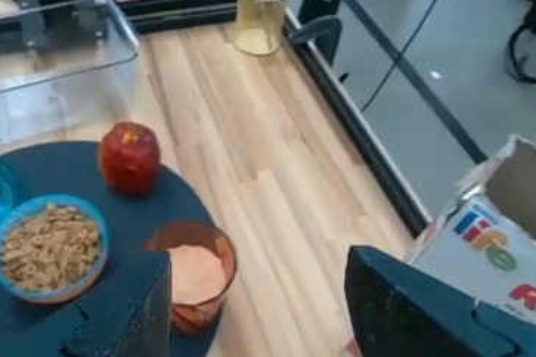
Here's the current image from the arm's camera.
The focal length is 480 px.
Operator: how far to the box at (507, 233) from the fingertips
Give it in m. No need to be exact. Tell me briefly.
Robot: From the fingertips, the distance to the box at (507, 233) comes to 0.17m.
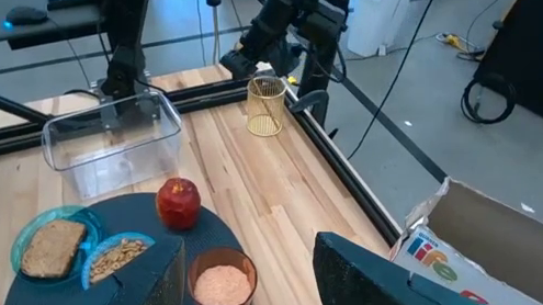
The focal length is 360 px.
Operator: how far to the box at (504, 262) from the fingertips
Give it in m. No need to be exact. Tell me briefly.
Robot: From the fingertips, the distance to the box at (504, 262) comes to 0.25m.
